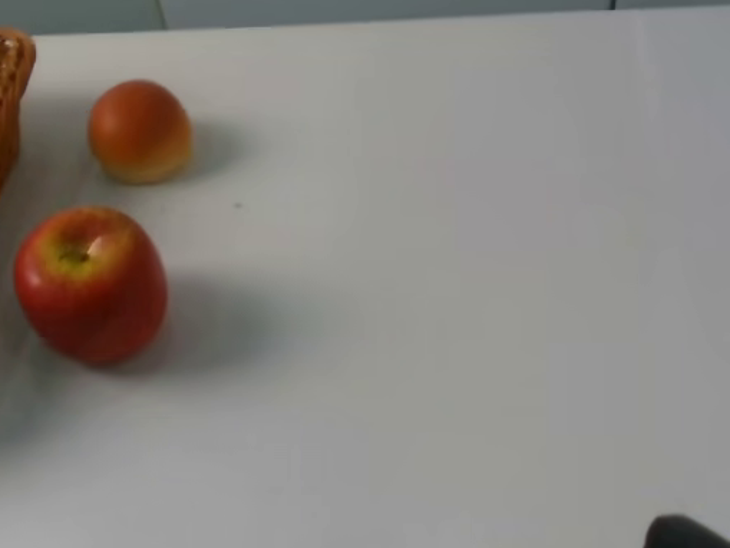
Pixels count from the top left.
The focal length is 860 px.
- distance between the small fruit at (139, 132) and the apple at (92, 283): 15.1 cm
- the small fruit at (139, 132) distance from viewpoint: 54.8 cm
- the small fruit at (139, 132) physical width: 6.6 cm
